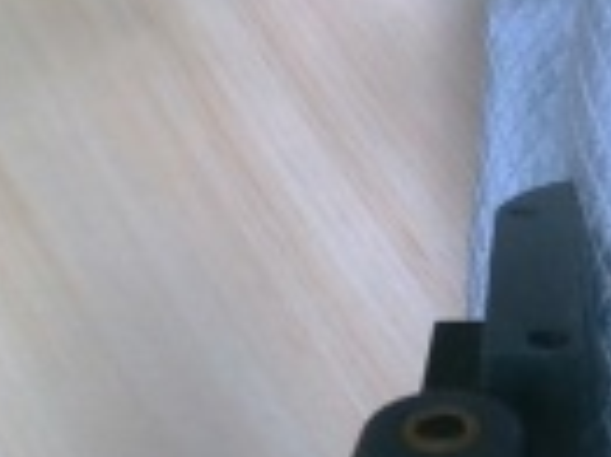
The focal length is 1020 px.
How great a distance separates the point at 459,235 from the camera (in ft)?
0.483

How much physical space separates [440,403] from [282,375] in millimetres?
82

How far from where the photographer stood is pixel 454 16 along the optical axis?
0.157 meters

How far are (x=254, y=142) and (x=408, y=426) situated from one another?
0.325ft

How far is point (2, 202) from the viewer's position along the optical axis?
0.175 m

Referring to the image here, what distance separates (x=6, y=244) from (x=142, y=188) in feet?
0.075

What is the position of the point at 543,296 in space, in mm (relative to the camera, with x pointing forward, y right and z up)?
(77, 18, -5)

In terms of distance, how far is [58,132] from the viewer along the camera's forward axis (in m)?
0.175

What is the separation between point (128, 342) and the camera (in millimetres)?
160

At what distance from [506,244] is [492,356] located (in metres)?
0.015

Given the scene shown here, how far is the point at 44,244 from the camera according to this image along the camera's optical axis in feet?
0.558

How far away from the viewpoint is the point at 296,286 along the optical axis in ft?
0.504

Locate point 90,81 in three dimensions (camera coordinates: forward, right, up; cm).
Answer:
(17.6, -3.3, 2.4)

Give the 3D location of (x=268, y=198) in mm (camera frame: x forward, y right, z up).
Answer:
(159, -5, 5)

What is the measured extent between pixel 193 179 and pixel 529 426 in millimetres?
101

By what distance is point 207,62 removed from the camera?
17.0 cm

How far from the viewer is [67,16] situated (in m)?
0.181
